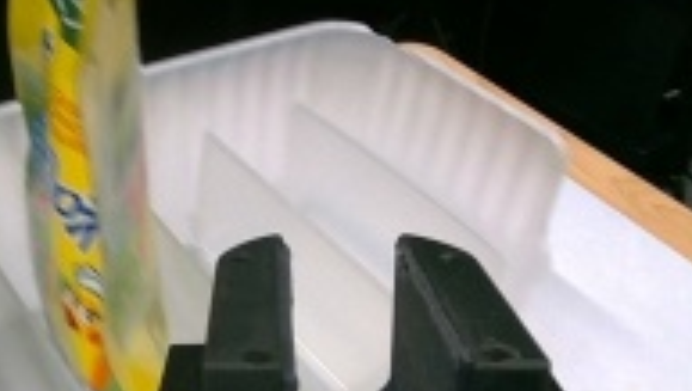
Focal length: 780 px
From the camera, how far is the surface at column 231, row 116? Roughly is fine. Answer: Approximately 34 cm.
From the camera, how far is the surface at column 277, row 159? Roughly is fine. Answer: Approximately 37 cm.
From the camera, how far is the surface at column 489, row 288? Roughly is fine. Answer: Approximately 9 cm.
